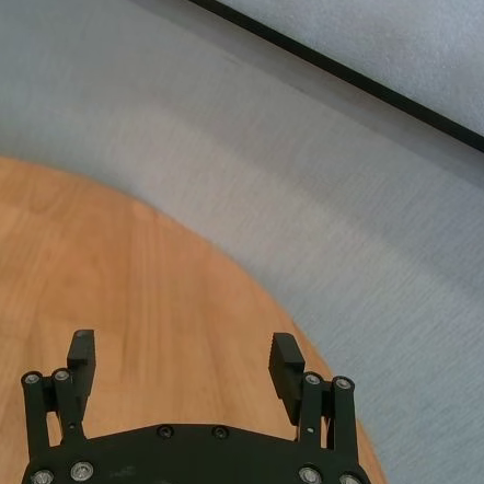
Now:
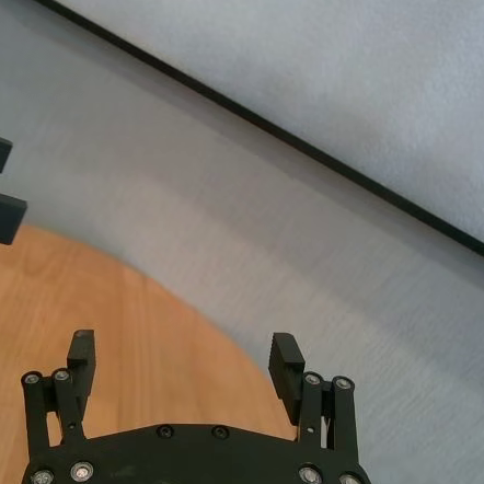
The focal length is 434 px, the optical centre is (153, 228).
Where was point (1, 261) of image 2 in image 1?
[6, 200]
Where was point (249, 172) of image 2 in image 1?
[260, 93]
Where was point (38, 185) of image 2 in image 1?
[44, 122]
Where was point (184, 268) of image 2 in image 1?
[196, 200]
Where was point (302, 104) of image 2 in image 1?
[317, 10]
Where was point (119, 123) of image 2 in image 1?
[121, 48]
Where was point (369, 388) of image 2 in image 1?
[389, 315]
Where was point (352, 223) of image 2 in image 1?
[372, 143]
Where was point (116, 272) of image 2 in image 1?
[126, 207]
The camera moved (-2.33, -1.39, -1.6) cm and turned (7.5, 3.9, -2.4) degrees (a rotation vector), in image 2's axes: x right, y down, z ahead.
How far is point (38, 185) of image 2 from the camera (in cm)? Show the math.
Same point in image 1: (44, 122)
Lens distortion: small
Corrected for the turn = (44, 122) rotated by (-7.5, -3.9, 2.4) degrees = (18, 174)
Disparity in x = 18 - 38 = -20 px
Pixels from centre = 18 - 153 = -135 px
Depth = (focal length * move right - pixels from centre * move ahead) / disparity = (434 * (-2.33) - (-135) * (-1.6)) / (-20) = (-1011.22 - 216) / (-20) = -1227.22 / (-20) = 61.4 cm
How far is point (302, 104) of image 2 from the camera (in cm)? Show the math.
Same point in image 1: (317, 10)
Lens distortion: small
Corrected for the turn = (317, 10) rotated by (-7.5, -3.9, 2.4) degrees = (284, 87)
Disparity in x = 284 - 302 = -18 px
Pixels from centre = 284 - 153 = 131 px
Depth = (focal length * move right - pixels from centre * move ahead) / disparity = (434 * (-2.33) - 131 * (-1.6)) / (-18) = (-1011.22 - (-209.6)) / (-18) = -801.62 / (-18) = 44.5 cm
